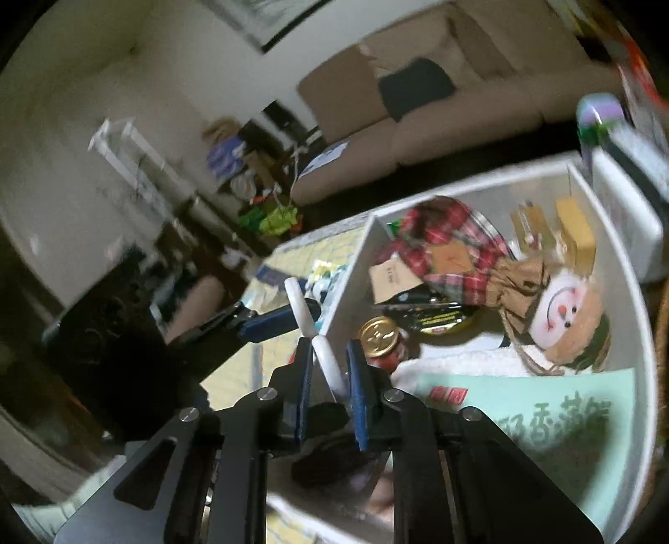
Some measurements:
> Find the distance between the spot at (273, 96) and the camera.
approximately 152.5cm
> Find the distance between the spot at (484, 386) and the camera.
approximately 16.3cm
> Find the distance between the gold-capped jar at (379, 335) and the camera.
approximately 28.2cm
